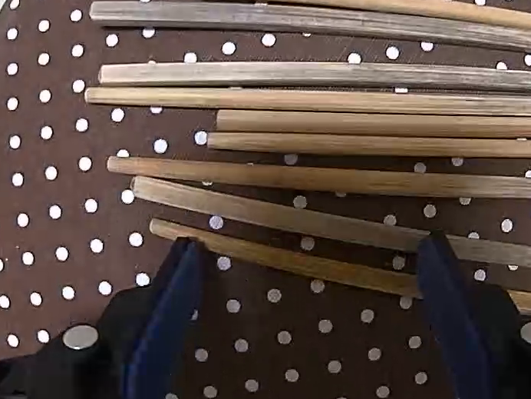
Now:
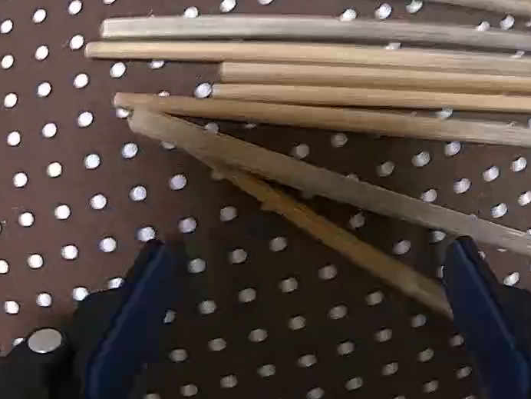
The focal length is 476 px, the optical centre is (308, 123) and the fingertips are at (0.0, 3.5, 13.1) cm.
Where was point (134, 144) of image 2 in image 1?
[131, 191]
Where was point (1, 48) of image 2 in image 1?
[6, 90]
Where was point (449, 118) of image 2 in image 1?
[461, 169]
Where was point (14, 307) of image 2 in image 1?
[15, 340]
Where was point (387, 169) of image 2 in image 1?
[392, 221]
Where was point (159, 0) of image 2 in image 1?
[160, 44]
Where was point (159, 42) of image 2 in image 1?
[155, 89]
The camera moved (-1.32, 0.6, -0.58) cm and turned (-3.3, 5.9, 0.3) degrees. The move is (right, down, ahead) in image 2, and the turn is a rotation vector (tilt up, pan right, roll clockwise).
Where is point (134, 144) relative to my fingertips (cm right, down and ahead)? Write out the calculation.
In image 1: (131, 191)
Lens distortion: significant, but it mostly cancels in the depth
Corrected for the turn = (131, 191) rotated by (3.3, -5.9, -0.3) degrees = (75, 167)
Shift in x = 75 − 134 = -59 px
Pixels from centre = 75 − 308 = -233 px
Depth = (focal length × move right − pixels from centre × move ahead) ÷ shift = (476 × (-1.32) − (-233) × (-0.58)) ÷ (-59) = (-628.32 − 135.14) ÷ (-59) = -763.46 ÷ (-59) = 12.9 cm
Right of the camera ≈ -4.9 cm
Down from the camera ≈ 0.6 cm
From the fingertips = (right, down, depth) − fingertips = (-4.9, 0.6, 12.9) − (0.0, 3.5, 13.1) = (-4.9, -2.9, -0.2) cm
Would closing now pinch that exact spot? no
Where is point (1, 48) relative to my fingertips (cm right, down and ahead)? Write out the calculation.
In image 1: (6, 90)
Lens distortion: significant, but it mostly cancels in the depth
Corrected for the turn = (6, 90) rotated by (3.3, -5.9, -0.3) degrees = (-70, 61)
Shift in x = -70 − 1 = -71 px
Pixels from centre = -70 − 308 = -378 px
Depth = (focal length × move right − pixels from centre × move ahead) ÷ shift = (476 × (-1.32) − (-378) × (-0.58)) ÷ (-71) = (-628.32 − 219.24) ÷ (-71) = -847.56 ÷ (-71) = 11.9 cm
Right of the camera ≈ -9.2 cm
Down from the camera ≈ -2.2 cm
From the fingertips = (right, down, depth) − fingertips = (-9.2, -2.2, 11.9) − (0.0, 3.5, 13.1) = (-9.2, -5.7, -1.2) cm
Would closing now pinch that exact spot? no
